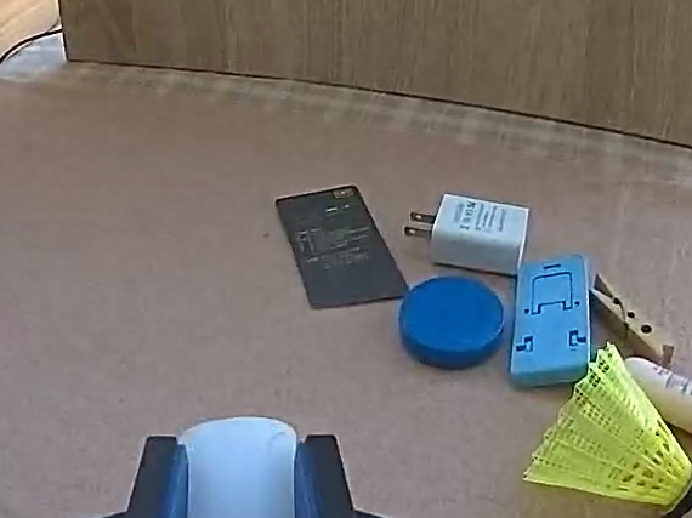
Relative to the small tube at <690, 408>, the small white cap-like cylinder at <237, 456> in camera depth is closer.
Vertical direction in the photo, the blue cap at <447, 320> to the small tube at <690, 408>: down.
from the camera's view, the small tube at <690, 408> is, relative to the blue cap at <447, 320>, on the right.
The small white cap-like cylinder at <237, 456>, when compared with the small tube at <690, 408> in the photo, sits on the left.
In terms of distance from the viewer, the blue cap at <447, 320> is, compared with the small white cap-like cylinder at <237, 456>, farther.
